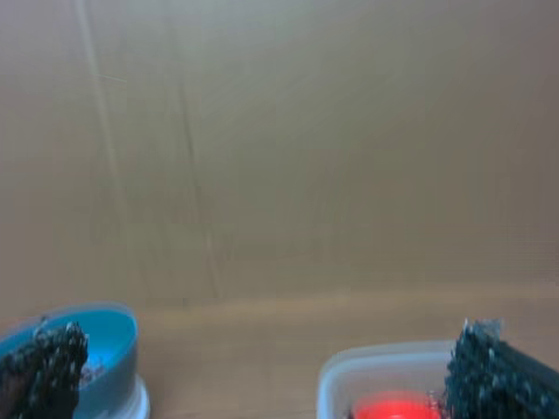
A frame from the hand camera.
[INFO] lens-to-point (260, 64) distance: 54.7 cm
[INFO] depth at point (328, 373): 32.6 cm
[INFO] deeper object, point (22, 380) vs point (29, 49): point (29, 49)
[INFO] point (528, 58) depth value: 51.8 cm
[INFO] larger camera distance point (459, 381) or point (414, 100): point (414, 100)
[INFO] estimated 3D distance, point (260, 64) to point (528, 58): 36.9 cm
